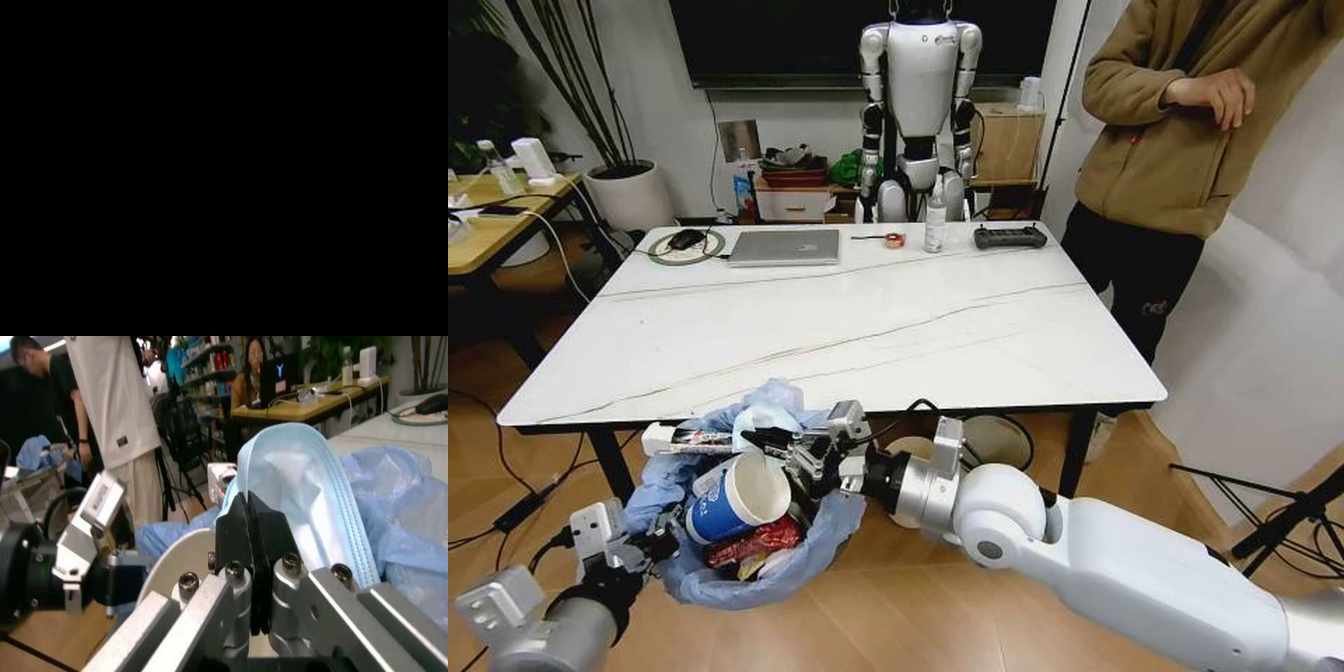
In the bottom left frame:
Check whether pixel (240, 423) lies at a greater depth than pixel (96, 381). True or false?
True.
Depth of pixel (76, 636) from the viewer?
1.57 metres.
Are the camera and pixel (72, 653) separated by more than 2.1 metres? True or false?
False.
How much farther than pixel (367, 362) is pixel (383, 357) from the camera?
0.97 metres.
